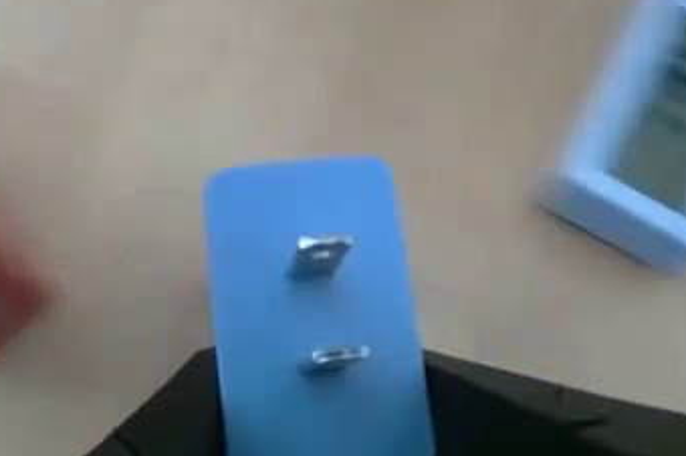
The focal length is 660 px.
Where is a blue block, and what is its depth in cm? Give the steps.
Pixel: (329, 434)
Opposite edges: (216, 339), (413, 317)
Span in the image = sqrt((413 - 216)^2 + (339 - 317)^2) = 198 px
Real span ≈ 2.7 cm
Depth = focal length * real span / span in the image = 660 * 2.7 / 198 = 9.0 cm
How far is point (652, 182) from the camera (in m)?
0.139
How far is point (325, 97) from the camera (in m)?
0.155
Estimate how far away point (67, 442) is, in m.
0.136
